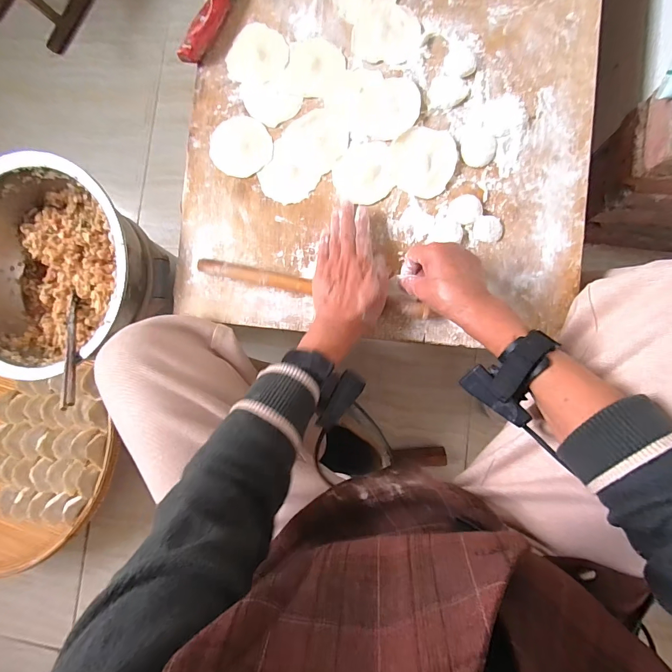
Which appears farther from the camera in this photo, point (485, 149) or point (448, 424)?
point (448, 424)

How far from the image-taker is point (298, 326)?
1.622 ft

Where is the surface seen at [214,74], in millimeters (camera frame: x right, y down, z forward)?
(-171, -367, 525)

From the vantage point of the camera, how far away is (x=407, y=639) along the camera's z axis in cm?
18.5

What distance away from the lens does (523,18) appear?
477 mm

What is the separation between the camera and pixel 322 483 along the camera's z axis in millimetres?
424

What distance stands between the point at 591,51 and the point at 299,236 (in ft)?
1.418

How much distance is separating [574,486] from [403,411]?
0.457 m

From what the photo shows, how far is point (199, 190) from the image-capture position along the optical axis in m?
0.517

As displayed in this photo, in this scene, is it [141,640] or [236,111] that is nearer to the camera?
[141,640]

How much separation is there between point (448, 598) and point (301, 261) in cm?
39.8

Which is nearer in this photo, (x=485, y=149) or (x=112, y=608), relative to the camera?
(x=112, y=608)

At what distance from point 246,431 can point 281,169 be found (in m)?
0.354

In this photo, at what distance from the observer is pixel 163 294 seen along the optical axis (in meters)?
0.597

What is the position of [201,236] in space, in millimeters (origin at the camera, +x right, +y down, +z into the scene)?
(-185, -136, 514)

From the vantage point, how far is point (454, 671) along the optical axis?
160mm

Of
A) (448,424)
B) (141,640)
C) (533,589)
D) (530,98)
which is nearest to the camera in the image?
(141,640)

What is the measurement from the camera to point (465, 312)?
1.204ft

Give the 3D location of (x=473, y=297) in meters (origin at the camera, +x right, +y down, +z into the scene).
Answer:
(0.136, -0.038, 0.370)

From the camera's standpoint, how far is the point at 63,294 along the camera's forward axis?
56.3 centimetres

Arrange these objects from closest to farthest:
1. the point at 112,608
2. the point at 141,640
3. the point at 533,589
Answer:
the point at 141,640 → the point at 112,608 → the point at 533,589

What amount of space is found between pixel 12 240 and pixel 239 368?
1.426 ft

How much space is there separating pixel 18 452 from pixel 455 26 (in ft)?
3.423
